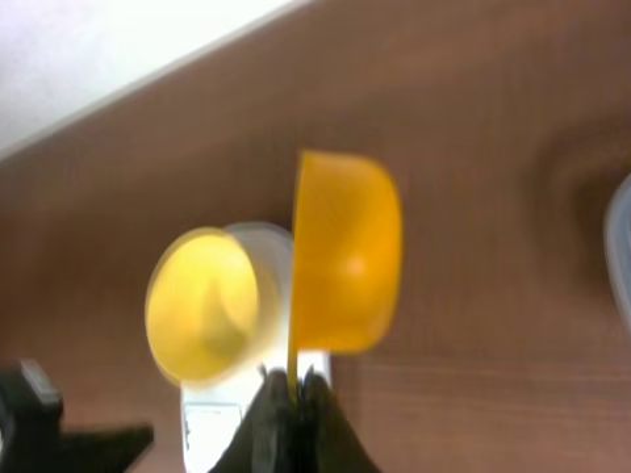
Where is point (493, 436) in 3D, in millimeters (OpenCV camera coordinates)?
(119, 134, 288)

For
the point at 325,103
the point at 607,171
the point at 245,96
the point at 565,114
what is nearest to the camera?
the point at 607,171

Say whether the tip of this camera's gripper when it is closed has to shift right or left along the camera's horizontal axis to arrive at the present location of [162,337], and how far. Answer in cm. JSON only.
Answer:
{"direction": "left", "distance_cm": 12.6}

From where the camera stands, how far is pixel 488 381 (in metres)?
0.297

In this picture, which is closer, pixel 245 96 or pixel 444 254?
pixel 444 254

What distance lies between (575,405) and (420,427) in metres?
0.102

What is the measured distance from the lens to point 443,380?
12.26 inches

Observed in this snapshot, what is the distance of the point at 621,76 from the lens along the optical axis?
30.2cm

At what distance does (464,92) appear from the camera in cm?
35.6

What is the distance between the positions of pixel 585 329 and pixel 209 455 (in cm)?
31.6

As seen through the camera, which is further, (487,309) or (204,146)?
(204,146)

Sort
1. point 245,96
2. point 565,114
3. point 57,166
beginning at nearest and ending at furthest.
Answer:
point 565,114, point 245,96, point 57,166

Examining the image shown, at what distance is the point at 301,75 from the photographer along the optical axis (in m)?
0.450

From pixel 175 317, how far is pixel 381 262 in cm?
30.9

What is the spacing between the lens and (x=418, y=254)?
0.343m

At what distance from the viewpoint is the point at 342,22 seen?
17.23 inches

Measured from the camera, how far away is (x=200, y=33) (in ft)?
1.683

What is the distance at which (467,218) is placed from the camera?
331 mm

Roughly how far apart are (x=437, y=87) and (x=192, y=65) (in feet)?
1.094

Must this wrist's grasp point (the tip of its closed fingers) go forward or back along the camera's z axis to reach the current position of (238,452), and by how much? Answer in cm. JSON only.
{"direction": "back", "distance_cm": 3.5}

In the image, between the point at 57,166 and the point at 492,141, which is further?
the point at 57,166

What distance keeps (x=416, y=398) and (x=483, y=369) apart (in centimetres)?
5.3

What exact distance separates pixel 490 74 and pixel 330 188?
304 millimetres

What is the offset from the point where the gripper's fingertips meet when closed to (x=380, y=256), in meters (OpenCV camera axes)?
(0.019, -0.030, 0.010)

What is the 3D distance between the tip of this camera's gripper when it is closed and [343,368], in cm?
26.8

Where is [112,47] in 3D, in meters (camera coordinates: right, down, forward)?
(-0.259, -0.241, 0.532)

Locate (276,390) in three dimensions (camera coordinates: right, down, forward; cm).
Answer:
(-0.7, 2.9, 8.1)
